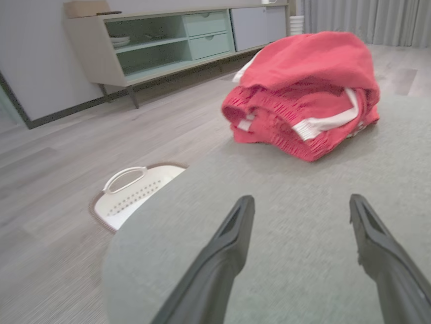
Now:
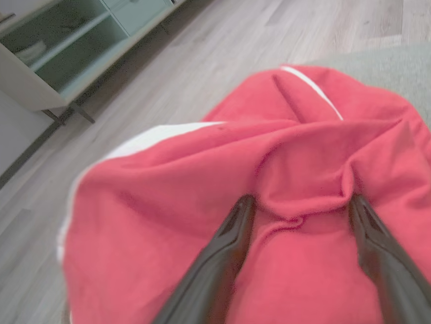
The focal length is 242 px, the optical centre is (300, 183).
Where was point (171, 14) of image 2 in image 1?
[230, 57]
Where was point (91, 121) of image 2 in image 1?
[136, 106]
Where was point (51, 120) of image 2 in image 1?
[102, 94]
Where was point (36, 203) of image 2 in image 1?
[63, 146]
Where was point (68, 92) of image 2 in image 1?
[132, 78]
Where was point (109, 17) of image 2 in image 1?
[186, 41]
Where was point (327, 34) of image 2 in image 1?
hidden
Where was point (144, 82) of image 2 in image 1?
[191, 94]
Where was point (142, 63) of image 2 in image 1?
[193, 82]
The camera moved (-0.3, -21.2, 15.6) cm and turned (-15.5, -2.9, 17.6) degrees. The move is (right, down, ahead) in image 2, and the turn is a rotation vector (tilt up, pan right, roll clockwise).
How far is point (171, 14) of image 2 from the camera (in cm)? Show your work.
Same point in image 1: (230, 57)
Lens distortion: too large to triangulate
Depth ~ 191.5 cm
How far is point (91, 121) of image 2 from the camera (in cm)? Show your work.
Same point in image 1: (136, 106)
Lens distortion: too large to triangulate
Depth ~ 123.4 cm
